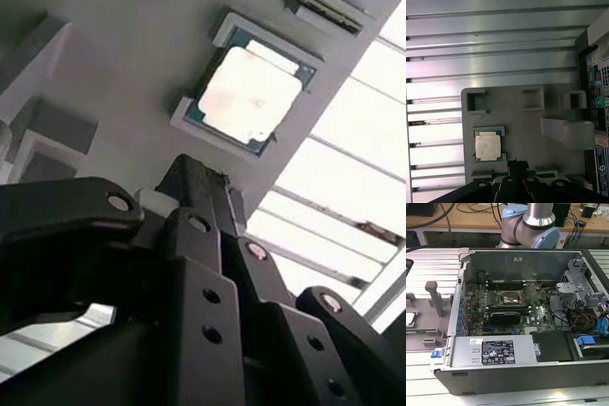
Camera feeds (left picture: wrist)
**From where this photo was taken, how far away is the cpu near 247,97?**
27.6cm

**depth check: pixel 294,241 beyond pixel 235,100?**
yep

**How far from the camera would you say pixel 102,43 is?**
27.3cm

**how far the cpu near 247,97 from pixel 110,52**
7.5cm

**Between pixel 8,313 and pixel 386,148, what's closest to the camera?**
pixel 8,313

